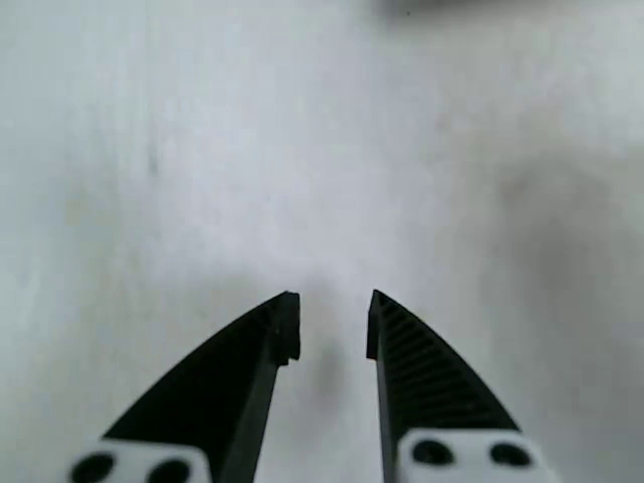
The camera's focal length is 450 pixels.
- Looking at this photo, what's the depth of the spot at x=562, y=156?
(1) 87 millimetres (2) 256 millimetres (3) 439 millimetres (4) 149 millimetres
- (4) 149 millimetres
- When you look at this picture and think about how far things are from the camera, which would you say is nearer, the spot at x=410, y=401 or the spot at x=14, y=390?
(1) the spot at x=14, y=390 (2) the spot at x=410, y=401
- (2) the spot at x=410, y=401
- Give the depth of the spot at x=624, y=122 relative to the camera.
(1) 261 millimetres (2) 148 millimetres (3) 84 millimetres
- (2) 148 millimetres
